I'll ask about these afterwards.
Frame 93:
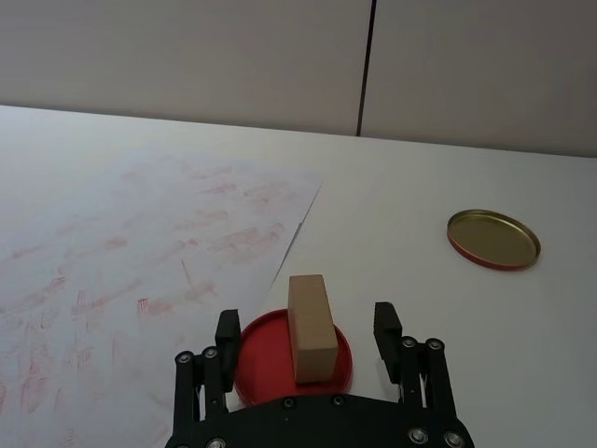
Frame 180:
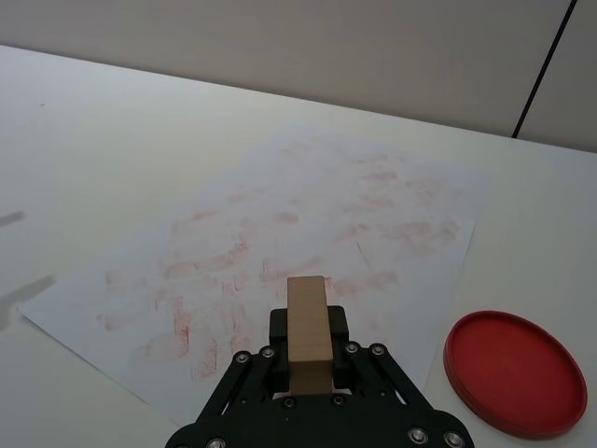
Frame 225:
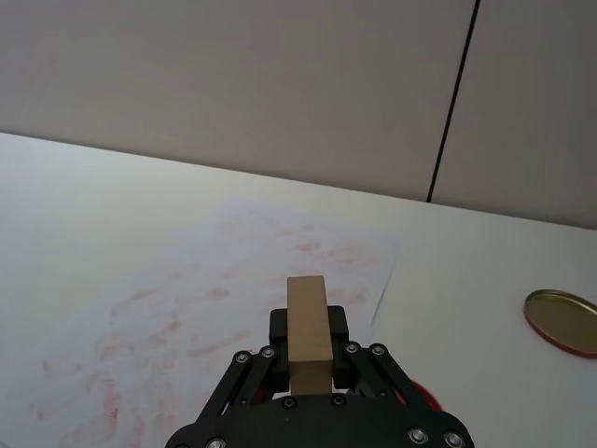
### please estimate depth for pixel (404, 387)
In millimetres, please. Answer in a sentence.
The distance from the camera to pixel (404, 387) comes out to 126mm.

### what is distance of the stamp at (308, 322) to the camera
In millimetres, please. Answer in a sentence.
From the viewpoint of this photo, the stamp at (308, 322) is 158mm away.

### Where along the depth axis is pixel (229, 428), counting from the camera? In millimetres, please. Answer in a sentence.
In this image, the depth of pixel (229, 428) is roughly 102mm.

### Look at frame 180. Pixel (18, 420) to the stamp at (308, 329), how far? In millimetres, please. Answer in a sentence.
The Euclidean distance from pixel (18, 420) to the stamp at (308, 329) measures 136mm.

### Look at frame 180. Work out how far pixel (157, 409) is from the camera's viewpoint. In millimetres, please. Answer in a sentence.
In camera coordinates, pixel (157, 409) has a depth of 169mm.

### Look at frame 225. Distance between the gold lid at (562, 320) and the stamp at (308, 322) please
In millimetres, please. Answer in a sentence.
Going straight from the gold lid at (562, 320) to the stamp at (308, 322) covers 250mm.

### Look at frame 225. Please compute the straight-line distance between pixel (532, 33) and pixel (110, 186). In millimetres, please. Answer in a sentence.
The 3D distance between pixel (532, 33) and pixel (110, 186) comes to 478mm.

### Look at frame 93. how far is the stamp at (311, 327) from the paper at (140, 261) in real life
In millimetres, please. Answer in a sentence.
In the real scene, the paper at (140, 261) and the stamp at (311, 327) are separated by 147mm, point to point.

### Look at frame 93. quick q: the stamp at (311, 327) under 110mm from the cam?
No

